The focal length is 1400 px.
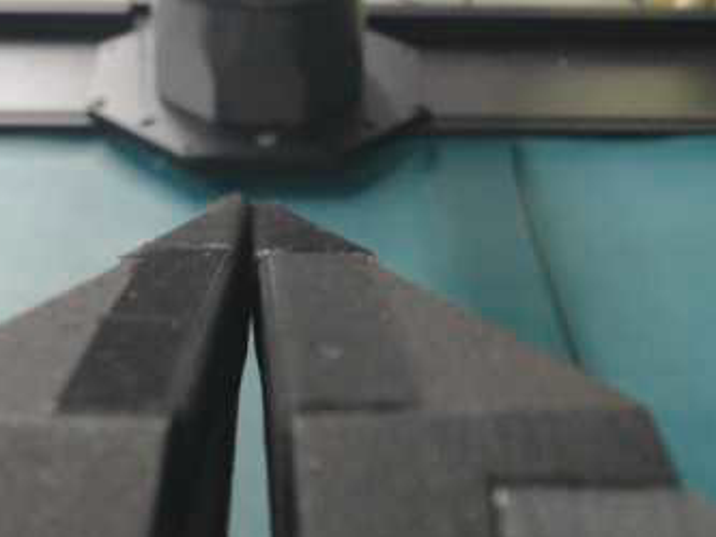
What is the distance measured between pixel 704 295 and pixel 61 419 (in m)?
0.601

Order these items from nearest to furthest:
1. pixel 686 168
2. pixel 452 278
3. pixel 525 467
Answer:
pixel 525 467, pixel 452 278, pixel 686 168

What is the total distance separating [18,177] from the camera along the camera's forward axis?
0.734 metres

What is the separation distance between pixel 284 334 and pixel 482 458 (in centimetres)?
2.8

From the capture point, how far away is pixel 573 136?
79.2 cm

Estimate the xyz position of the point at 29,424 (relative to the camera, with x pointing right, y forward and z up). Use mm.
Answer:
(-21, 89, -10)

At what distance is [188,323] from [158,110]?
2.145 ft

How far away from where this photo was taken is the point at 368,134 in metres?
0.740

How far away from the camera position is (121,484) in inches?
3.28

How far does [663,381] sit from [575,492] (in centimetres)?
53.6

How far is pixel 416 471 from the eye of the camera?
8.3cm

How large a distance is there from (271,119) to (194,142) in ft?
0.139

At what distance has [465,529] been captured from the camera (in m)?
0.079

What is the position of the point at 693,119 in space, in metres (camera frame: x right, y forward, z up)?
(0.191, 0.810, 0.086)

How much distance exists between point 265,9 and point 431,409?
612 millimetres

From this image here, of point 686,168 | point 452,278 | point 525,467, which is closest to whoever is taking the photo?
point 525,467

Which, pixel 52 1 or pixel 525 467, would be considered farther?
pixel 52 1

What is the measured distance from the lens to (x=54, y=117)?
0.779 meters

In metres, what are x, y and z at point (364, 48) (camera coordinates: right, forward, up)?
(0.004, 0.820, 0.130)

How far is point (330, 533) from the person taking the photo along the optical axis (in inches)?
3.17

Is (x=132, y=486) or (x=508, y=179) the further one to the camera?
(x=508, y=179)

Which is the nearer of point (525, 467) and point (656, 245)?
point (525, 467)

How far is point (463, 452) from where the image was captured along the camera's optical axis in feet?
0.280
